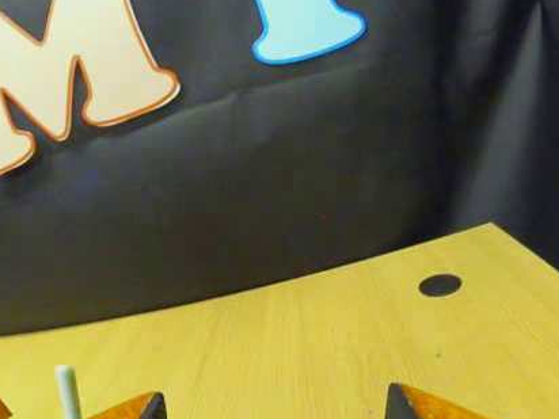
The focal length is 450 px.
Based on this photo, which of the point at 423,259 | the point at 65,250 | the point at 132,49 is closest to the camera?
the point at 423,259

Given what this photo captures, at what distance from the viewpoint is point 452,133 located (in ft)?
1.97

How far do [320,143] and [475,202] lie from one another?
25.8 centimetres

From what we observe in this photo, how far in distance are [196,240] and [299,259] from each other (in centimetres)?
15.6

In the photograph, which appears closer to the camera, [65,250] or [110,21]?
[110,21]

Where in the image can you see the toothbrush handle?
(67, 392)

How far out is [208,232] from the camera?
0.63 m

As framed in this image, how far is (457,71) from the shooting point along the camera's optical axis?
579 millimetres

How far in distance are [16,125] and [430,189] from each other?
2.132 ft

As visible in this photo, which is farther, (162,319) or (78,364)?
(162,319)

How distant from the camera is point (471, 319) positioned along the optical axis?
36.8cm

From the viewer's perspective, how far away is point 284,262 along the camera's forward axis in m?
0.64

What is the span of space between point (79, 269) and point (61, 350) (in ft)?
0.50

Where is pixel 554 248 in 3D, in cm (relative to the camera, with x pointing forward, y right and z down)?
(61.7, 45.5, 7.2)

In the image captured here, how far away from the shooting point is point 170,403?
0.39 meters

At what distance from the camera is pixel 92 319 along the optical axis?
66.7 cm

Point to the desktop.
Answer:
(285, 351)

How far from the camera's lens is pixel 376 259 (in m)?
0.57

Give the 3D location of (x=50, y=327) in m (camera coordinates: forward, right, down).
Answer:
(0.672, -0.404, 0.237)
